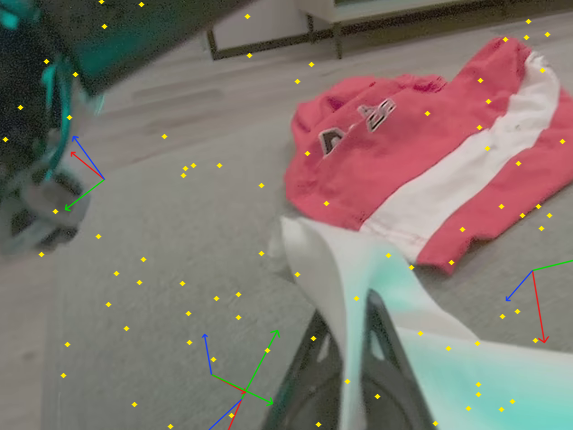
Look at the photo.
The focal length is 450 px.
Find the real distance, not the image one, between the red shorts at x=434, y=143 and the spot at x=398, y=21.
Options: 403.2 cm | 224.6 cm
224.6 cm
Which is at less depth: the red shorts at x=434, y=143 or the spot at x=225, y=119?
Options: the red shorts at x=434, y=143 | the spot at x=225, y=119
the red shorts at x=434, y=143
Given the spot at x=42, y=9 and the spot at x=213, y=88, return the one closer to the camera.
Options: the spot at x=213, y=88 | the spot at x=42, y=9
the spot at x=42, y=9
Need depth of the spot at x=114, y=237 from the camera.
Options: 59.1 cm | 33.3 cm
33.3 cm
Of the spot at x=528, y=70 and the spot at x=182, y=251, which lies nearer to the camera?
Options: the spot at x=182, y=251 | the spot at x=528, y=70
the spot at x=182, y=251
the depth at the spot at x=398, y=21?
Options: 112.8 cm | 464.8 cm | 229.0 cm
229.0 cm
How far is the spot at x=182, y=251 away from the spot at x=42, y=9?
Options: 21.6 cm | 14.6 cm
21.6 cm
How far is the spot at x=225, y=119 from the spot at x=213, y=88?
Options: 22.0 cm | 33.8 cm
33.8 cm
